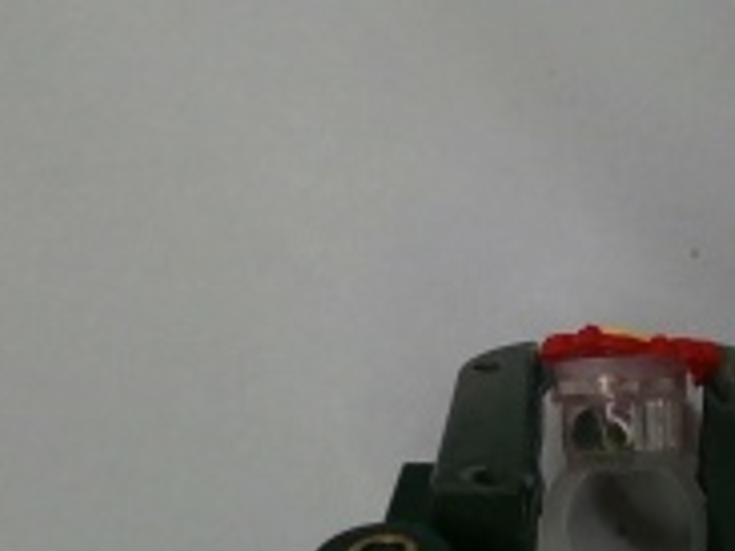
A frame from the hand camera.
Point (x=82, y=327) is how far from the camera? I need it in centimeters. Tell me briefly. Looking through the camera, point (x=82, y=327) is about 14.5 centimeters away.
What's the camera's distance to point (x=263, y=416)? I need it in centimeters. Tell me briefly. Point (x=263, y=416) is at a depth of 13.0 centimeters.
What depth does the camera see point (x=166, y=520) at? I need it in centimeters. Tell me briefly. In camera coordinates, point (x=166, y=520) has a depth of 12.9 centimeters.
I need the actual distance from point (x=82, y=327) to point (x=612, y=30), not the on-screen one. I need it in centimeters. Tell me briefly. Measured point to point, point (x=82, y=327) and point (x=612, y=30) are 9.4 centimeters apart.
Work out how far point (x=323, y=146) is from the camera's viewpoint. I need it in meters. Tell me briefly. The depth of point (x=323, y=146) is 0.142 meters.
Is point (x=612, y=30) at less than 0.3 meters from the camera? yes
